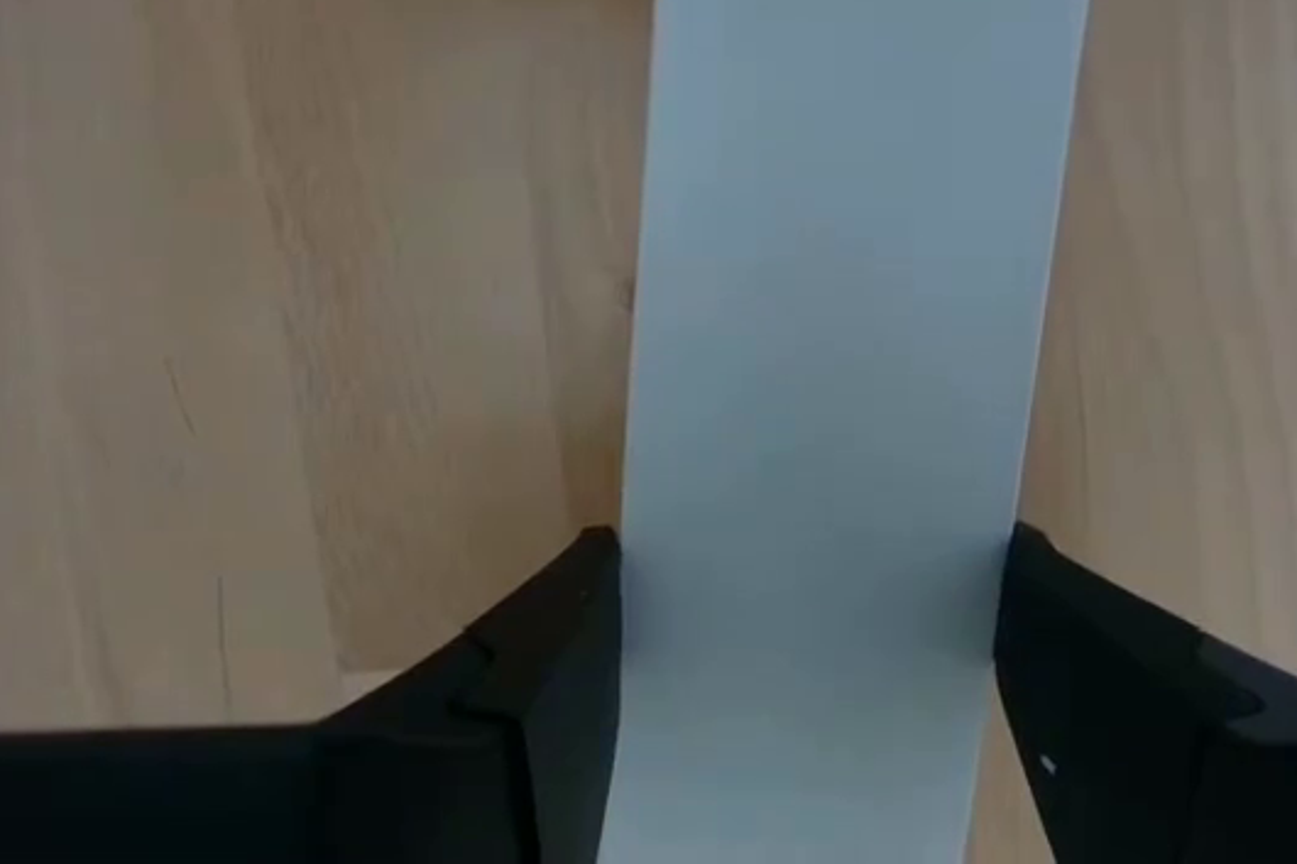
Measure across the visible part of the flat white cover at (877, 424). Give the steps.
Physical size ≈ 4.8 cm
Opposite edges: (630, 408), (1023, 435)
Size in the image = √((1023 − 630)² + (435 − 408)²) = 394 px
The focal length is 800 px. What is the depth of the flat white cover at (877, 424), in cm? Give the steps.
Depth = focal length × physical size / size in the image = 800 × 4.8 / 394 = 9.7 cm
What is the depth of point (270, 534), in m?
0.136
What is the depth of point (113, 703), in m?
0.137
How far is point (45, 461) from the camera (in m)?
0.136
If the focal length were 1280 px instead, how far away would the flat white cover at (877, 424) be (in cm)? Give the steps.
Depth = focal length × physical size / size in the image = 1280 × 4.8 / 394 = 15.6 cm
